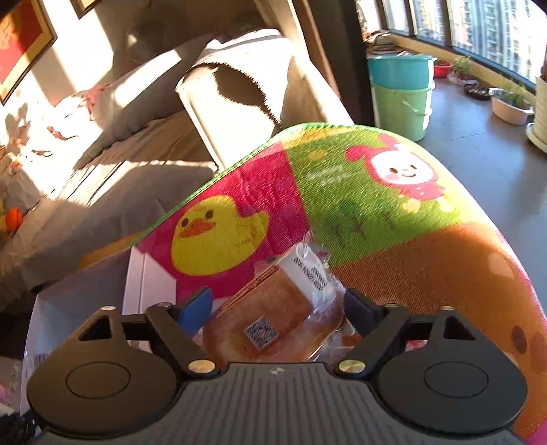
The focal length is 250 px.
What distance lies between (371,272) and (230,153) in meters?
0.441

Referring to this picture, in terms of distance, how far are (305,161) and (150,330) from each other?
10.58 inches

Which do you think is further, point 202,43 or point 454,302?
point 202,43

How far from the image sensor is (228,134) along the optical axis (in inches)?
19.96

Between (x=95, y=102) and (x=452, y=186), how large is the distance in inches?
52.65

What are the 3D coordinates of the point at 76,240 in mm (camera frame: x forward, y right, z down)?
(638, -647, 30)

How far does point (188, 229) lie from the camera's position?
294 millimetres

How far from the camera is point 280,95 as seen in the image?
45.1 cm

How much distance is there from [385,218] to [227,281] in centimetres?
15.4

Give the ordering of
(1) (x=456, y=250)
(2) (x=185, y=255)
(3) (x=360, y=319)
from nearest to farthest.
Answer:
(3) (x=360, y=319), (1) (x=456, y=250), (2) (x=185, y=255)

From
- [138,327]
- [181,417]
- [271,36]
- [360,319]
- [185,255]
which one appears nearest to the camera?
[181,417]

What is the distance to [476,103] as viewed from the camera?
4.009 ft

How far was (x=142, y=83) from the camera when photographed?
33.92 inches

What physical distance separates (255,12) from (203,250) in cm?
107.2

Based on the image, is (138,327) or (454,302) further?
(454,302)

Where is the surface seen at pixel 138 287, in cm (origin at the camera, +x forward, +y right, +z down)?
(18.1, -11.1, 4.5)

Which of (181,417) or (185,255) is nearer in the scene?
(181,417)

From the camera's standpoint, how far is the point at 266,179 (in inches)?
12.12

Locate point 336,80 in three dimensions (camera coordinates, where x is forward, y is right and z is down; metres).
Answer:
(0.907, 0.245, -0.625)

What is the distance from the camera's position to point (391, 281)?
0.588ft

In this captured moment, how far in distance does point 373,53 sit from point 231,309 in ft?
10.134

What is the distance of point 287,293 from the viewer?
135 mm

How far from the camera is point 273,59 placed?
0.393 metres
